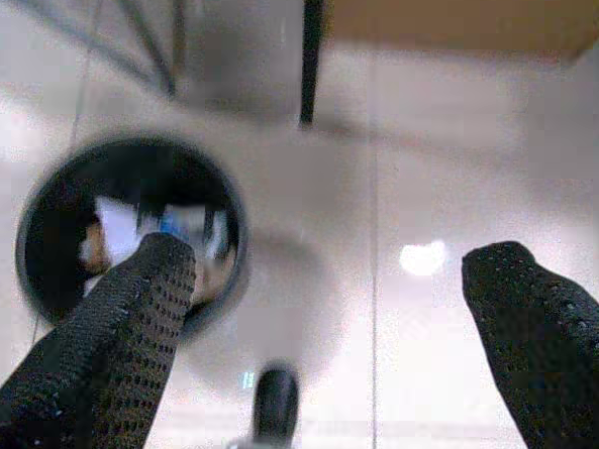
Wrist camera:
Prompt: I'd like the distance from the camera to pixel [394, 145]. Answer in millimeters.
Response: 704 mm

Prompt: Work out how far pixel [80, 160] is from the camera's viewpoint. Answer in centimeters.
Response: 45.3 cm

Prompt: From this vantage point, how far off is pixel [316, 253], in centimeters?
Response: 65.7 cm

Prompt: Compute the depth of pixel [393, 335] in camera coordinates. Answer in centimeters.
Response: 62.9 cm

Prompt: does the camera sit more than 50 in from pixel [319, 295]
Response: No

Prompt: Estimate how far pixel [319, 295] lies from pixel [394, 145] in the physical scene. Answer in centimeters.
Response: 28.7 cm

